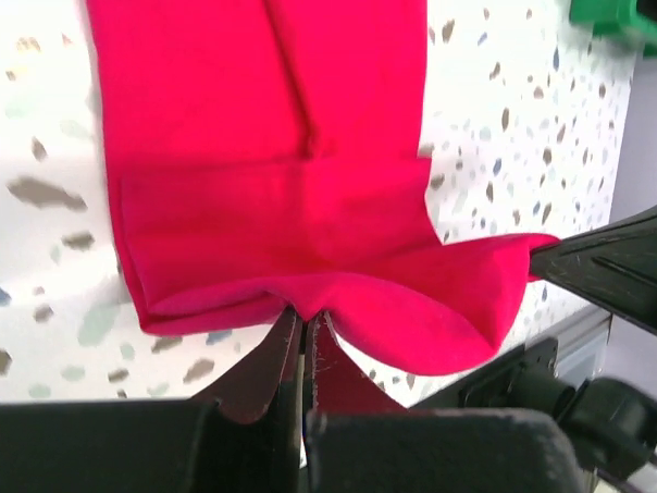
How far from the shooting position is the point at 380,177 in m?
0.304

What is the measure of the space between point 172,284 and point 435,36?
267 millimetres

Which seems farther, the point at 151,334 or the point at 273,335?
the point at 151,334

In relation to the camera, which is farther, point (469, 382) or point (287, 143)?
point (469, 382)

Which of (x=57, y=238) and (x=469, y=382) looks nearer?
(x=57, y=238)

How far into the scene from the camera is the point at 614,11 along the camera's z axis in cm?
39.4

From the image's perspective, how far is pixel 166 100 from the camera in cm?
21.8

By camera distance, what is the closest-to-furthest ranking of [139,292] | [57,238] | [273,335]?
[273,335] < [57,238] < [139,292]

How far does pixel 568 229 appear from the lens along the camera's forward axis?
0.535 m

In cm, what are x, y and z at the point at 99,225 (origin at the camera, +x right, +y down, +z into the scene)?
(-11.6, -1.0, 21.5)

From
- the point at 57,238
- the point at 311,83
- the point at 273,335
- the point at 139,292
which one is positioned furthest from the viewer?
the point at 311,83

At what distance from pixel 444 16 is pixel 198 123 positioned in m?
0.219

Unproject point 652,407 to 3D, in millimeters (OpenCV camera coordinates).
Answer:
(307, 153, 397)

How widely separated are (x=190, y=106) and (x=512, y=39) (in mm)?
312

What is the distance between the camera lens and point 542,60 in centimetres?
42.0

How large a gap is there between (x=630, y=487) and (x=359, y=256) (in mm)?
351

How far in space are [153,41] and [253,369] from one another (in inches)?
7.40

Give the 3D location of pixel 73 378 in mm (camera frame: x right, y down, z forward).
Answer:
(-135, 70, 223)

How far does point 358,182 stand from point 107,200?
0.156 metres

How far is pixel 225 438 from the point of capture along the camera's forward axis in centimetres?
4.2

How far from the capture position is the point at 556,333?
1.881ft

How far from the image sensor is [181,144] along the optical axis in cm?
22.7

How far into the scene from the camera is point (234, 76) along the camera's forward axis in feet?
0.777
